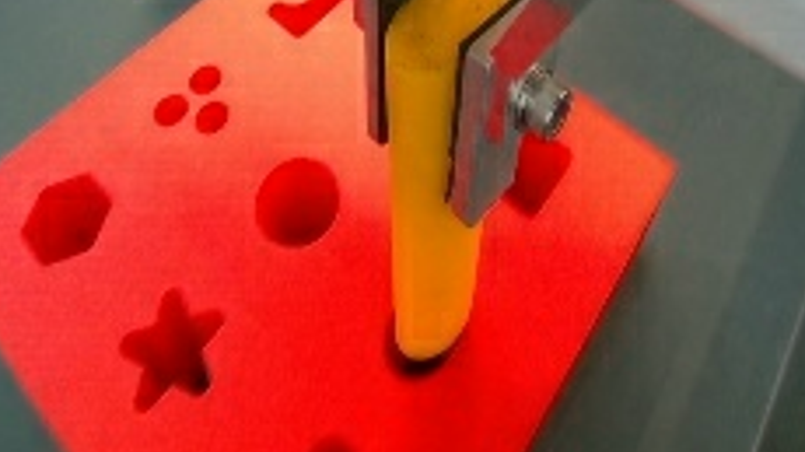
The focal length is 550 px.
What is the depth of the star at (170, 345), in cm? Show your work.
Physical size ≈ 3.1 cm
Edge pixels: (129, 357), (213, 334)
Size in pixels = √((213 - 129)² + (357 - 334)²) = 87 px
Distance = focal length × physical size / size in pixels = 550 × 3.1 / 87 = 19.6 cm
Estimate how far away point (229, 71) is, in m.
0.262
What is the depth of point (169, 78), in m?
0.260
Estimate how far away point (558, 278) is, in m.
0.216
